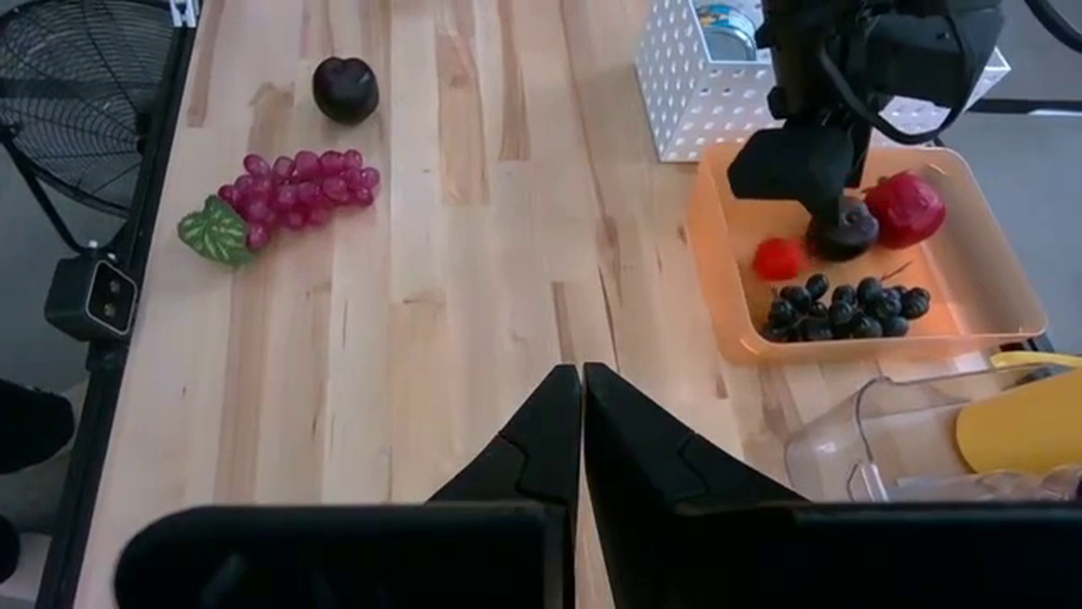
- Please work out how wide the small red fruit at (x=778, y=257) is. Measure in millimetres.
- 44 mm
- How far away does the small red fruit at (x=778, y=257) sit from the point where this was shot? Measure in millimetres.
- 476 mm
